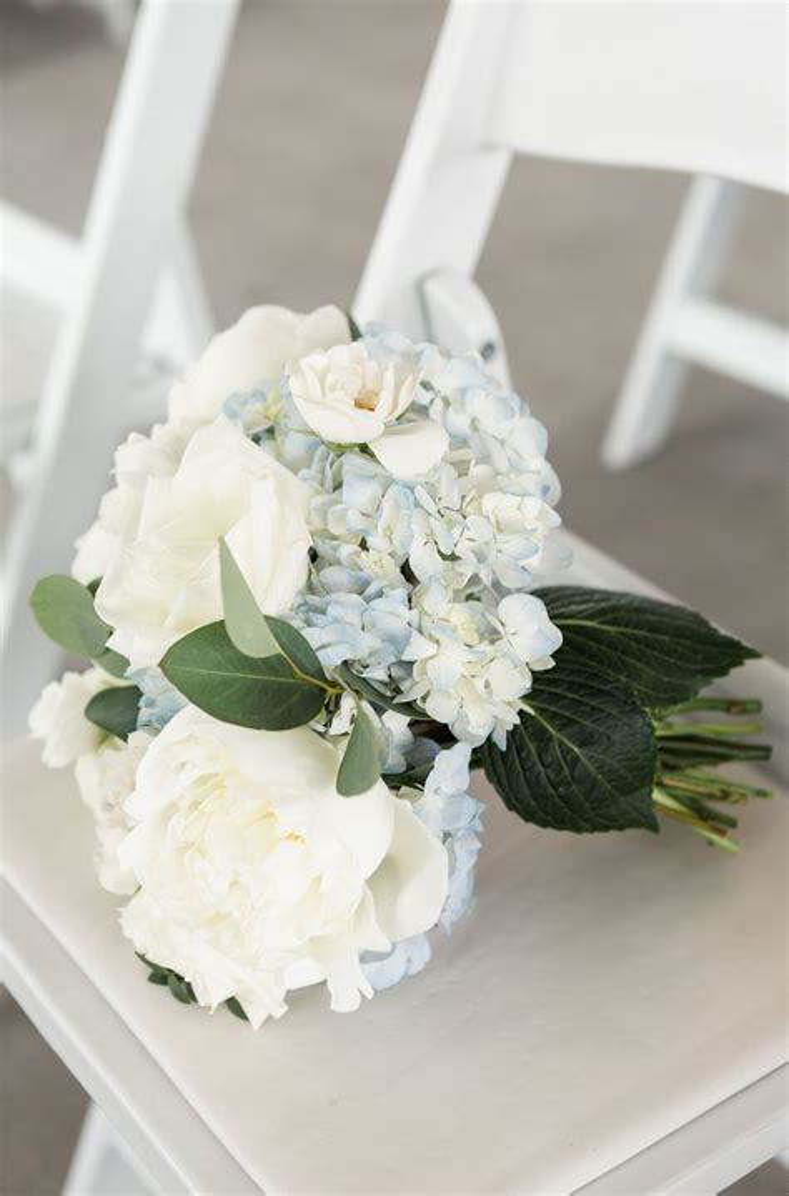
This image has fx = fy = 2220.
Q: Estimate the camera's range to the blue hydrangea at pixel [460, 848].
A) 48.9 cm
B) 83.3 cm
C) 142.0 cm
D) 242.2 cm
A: B
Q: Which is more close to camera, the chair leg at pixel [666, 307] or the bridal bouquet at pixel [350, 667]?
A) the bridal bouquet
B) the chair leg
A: A
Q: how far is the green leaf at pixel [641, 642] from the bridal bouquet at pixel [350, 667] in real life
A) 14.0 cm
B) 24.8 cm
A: A
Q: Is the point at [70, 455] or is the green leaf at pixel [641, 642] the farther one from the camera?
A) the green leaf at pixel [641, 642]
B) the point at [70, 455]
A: B
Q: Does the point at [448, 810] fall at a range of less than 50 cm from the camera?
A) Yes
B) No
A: B
